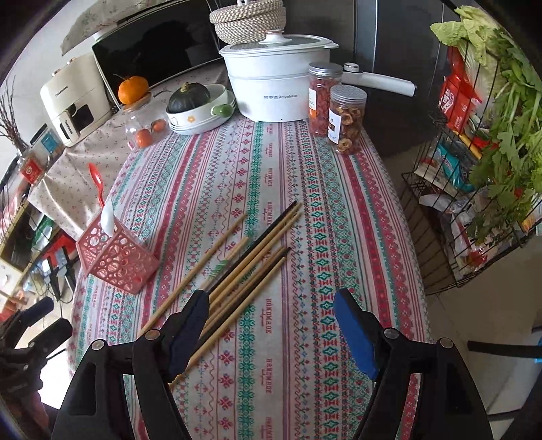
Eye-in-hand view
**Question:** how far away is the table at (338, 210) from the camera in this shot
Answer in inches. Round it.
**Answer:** 11

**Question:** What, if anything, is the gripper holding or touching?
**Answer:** The gripper is open and isn't holding or touching anything.

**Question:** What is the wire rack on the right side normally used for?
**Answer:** It is normally used for storing and organizing items such as food and produce.

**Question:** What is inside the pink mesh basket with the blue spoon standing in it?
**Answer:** The spoon is red, not blue.

